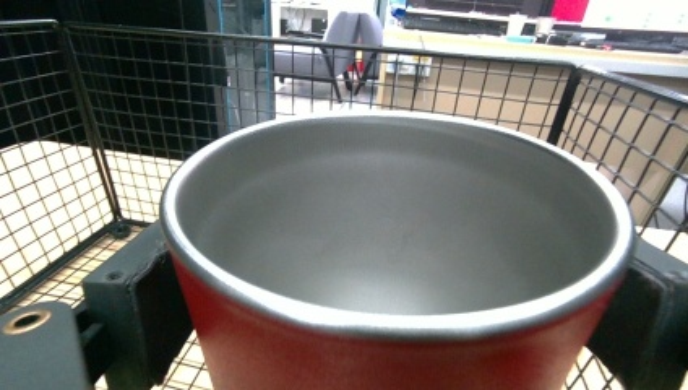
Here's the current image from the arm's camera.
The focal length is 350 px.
Depth-wise, point (599, 26) or point (43, 286): which comes first?

Point (43, 286).

which is nearer, point (588, 21) or point (628, 64)

Point (628, 64).

What distance separates point (593, 39) from the camera?

1.44 m.

